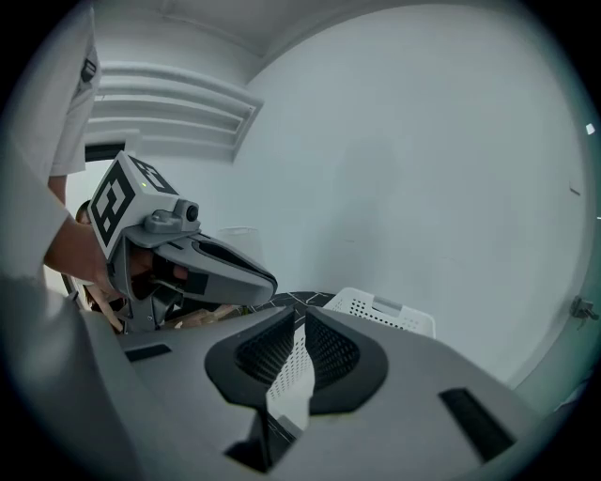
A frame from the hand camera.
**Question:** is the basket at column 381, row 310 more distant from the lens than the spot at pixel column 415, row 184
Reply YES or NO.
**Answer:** NO

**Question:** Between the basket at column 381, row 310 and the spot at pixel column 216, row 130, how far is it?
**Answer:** 71 inches

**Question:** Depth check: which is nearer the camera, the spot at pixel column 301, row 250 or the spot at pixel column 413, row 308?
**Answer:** The spot at pixel column 413, row 308

